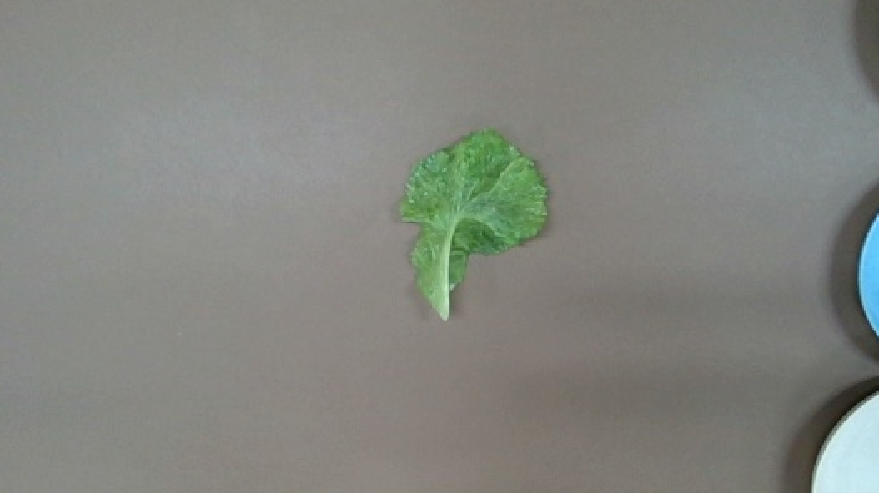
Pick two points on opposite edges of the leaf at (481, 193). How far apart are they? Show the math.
True span ≈ 13.8 cm
Endpoints: (412, 259), (523, 155)
Apparent span = √((523 − 412)² + (259 − 155)²) = 152 px
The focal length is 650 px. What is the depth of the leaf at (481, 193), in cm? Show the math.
Depth = focal length × true span ÷ apparent span = 650 × 13.8 ÷ 152 = 59.0 cm
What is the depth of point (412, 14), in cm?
57.3
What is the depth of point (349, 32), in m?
0.578
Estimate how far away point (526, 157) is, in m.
0.586
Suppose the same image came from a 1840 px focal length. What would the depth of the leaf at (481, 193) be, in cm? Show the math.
Depth = focal length × true span ÷ apparent span = 1840 × 13.8 ÷ 152 = 167.1 cm
